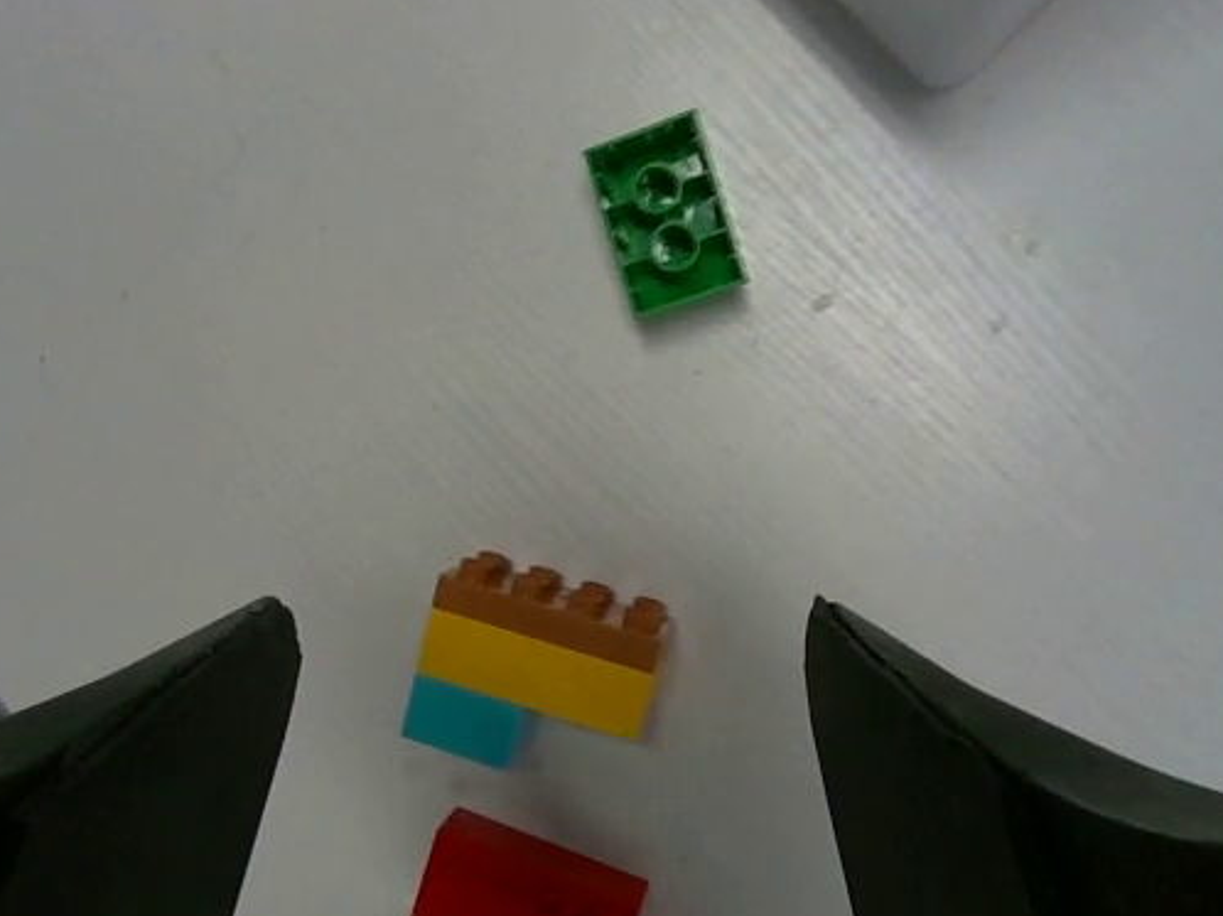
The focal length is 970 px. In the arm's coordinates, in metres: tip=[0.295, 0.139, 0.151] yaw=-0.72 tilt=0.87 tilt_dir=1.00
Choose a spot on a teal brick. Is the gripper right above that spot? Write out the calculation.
Teal brick: at (455, 720)
Going straight down, the gripper lands at: (653, 559)
Error right in the image ≈ -0.052 m
Error up in the image ≈ -0.044 m
Image right, in the arm's axes = (cos(yaw), sin(yaw)) = (cos(-0.72), sin(-0.72)) = (0.752, -0.659)
Image up, in the arm's axes = (-sin(yaw), cos(yaw)) = (0.659, 0.752)
Move = error right × image right + error up × image up = -0.052 × (0.752, -0.659) + (-0.044) × (0.659, 0.752) = (-0.068, 0.001) m
New position = tip + move = (0.295, 0.139) + (-0.068, 0.001) = (0.227, 0.140) m
Distance to move = √((-0.068)² + 0.001²) = 0.068 m
Lined up (within 0.02 m)? 0.068 ≥ 0.02, so no
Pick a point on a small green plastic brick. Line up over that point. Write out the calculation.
Small green plastic brick: at (656, 187)
Going straight down, the gripper lands at: (653, 559)
Error right in the image ≈ 0.002 m
Error up in the image ≈ 0.102 m
Image right, in the arm's axes = (cos(yaw), sin(yaw)) = (cos(-0.72), sin(-0.72)) = (0.752, -0.659)
Image up, in the arm's axes = (-sin(yaw), cos(yaw)) = (0.659, 0.752)
Move = error right × image right + error up × image up = 0.002 × (0.752, -0.659) + 0.102 × (0.659, 0.752) = (0.069, 0.075) m
New position = tip + move = (0.295, 0.139) + (0.069, 0.075) = (0.364, 0.214) m
Distance to move = √(0.069² + 0.075²) = 0.102 m
Lined up already (within 0.02 m)? 0.102 ≥ 0.02, so no
